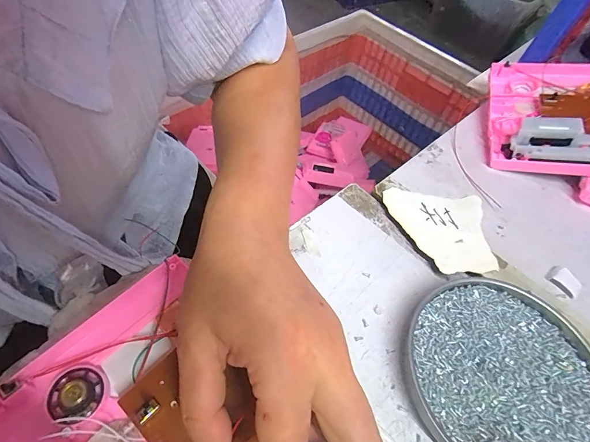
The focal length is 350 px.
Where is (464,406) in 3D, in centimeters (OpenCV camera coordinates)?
(11.4, 12.5, 24.3)

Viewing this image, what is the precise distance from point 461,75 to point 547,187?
0.761 meters

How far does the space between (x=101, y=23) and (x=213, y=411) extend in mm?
206

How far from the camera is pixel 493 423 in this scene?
0.238 meters

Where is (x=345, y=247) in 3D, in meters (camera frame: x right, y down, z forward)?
(0.045, 0.024, 0.321)

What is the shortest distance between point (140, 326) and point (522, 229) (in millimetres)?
341

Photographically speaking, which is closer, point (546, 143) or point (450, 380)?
point (450, 380)

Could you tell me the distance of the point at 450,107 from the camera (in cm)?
108.0

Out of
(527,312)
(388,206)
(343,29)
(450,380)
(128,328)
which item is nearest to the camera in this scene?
(128,328)

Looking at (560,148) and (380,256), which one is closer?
(380,256)

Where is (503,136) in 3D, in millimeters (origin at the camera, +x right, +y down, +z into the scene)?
(235, -96, 407)

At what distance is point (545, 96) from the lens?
16.68 inches

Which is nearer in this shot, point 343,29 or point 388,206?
point 388,206

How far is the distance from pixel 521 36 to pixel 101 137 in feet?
6.845

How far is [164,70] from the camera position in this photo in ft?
0.794

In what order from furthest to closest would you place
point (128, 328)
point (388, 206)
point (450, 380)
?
point (388, 206), point (450, 380), point (128, 328)

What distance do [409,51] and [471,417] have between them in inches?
44.30

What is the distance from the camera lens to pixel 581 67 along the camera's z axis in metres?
0.429

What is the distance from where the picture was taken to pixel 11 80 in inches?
6.53

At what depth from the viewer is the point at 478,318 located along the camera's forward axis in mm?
277

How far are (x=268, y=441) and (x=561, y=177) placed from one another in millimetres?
414

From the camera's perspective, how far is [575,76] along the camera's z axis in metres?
0.442

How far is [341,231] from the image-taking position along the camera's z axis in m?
0.330
